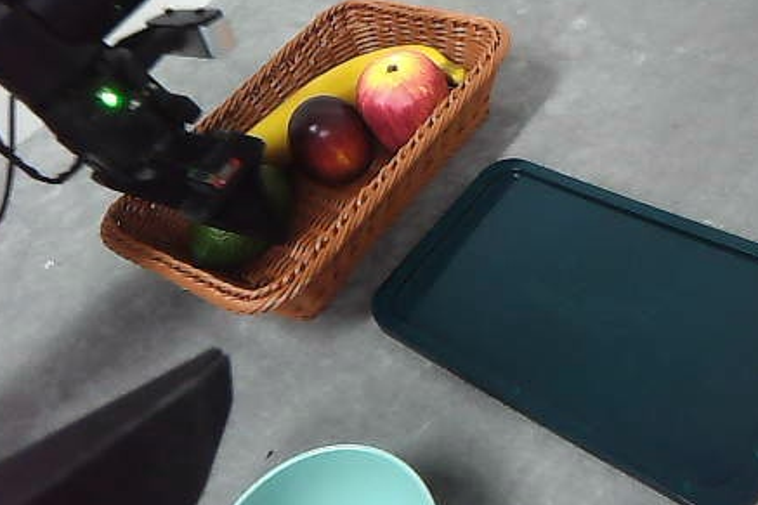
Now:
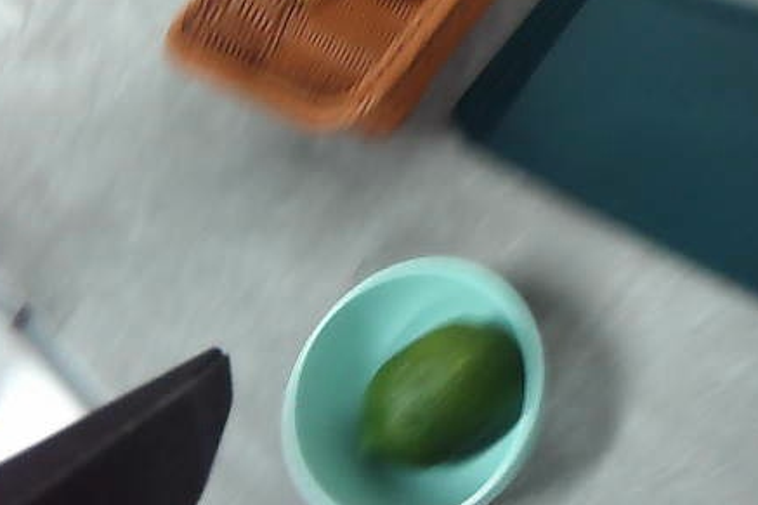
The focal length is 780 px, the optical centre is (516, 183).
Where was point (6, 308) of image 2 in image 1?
out of view
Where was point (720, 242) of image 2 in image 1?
[613, 425]
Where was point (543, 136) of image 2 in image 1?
[455, 322]
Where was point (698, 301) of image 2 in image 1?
[592, 484]
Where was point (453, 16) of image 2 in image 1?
[377, 209]
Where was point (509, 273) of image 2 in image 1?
[416, 457]
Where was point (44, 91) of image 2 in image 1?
out of view
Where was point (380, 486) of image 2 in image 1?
out of view
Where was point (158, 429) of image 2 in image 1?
on the gripper
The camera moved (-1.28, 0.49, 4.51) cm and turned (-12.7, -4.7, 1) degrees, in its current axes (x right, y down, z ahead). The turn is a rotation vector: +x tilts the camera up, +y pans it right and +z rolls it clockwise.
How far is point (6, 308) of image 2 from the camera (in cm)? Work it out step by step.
Same point in image 1: out of view, so can't triangulate
Estimated depth ≈ 52.6 cm
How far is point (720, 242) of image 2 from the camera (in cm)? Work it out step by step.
Same point in image 1: (613, 425)
Lens distortion: small
Without the rotation = (613, 425) rotated by (12.7, 4.7, -1) degrees = (676, 245)
Disparity in x = 676 - 720 = -44 px
Pixels from centre = 676 - 516 = 160 px
Depth = (focal length × move right - pixels from centre × move ahead) / disparity = (780 × (-1.28) - 160 × 4.51) / (-44) = (-998.4 - 721.6) / (-44) = -1720 / (-44) = 39.1 cm
